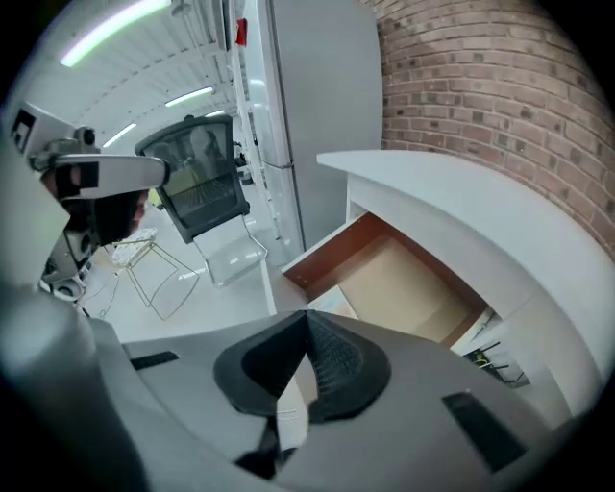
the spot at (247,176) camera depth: 130.9 inches
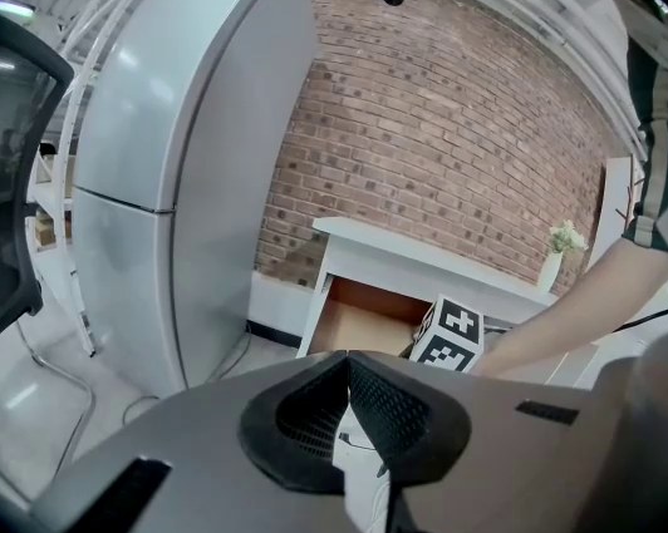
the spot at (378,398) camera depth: 3.1 inches
